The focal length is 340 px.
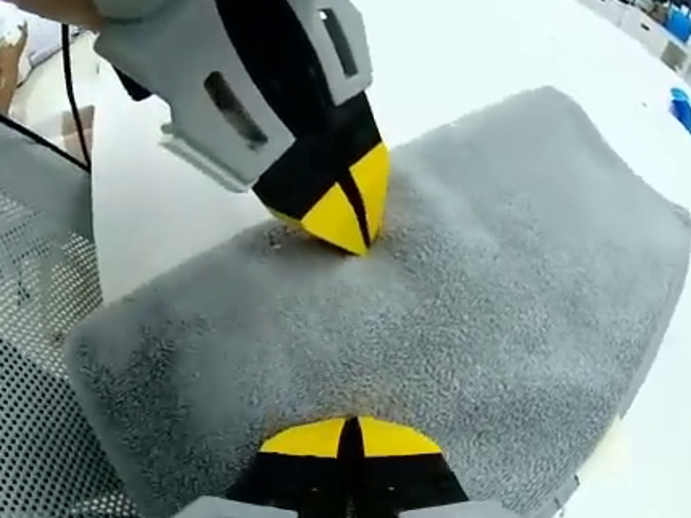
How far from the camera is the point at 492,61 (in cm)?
27.6

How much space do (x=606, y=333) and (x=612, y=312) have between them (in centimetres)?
1.4

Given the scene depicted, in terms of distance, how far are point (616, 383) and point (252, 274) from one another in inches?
7.13

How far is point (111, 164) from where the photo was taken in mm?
194

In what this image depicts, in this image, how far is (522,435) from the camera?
0.11 meters

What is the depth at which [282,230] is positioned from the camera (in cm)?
15.9

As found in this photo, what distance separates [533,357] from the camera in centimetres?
12.4

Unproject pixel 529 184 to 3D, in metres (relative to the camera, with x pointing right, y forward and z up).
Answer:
(0.103, 0.169, 0.043)

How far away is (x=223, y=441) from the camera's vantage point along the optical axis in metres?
0.11

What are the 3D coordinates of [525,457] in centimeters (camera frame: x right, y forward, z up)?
(7.2, 10.5, -7.9)

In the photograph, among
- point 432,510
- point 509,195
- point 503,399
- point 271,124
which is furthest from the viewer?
point 509,195

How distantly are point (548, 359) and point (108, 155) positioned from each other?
29.8 cm

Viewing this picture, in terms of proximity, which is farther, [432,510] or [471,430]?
[471,430]

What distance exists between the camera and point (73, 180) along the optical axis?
179mm

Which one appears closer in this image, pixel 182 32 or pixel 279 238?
pixel 182 32

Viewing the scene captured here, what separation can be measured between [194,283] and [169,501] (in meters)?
0.10

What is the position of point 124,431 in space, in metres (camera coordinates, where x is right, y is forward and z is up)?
(-0.096, 0.111, -0.075)

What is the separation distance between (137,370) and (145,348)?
0.01 m

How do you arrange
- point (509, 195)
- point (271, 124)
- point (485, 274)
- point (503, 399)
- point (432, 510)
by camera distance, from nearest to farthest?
1. point (432, 510)
2. point (271, 124)
3. point (503, 399)
4. point (485, 274)
5. point (509, 195)

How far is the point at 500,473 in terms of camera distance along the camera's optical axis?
103 mm

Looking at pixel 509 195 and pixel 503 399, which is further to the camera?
pixel 509 195

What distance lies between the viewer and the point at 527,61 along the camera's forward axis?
0.29 m

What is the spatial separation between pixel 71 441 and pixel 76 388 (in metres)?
0.03
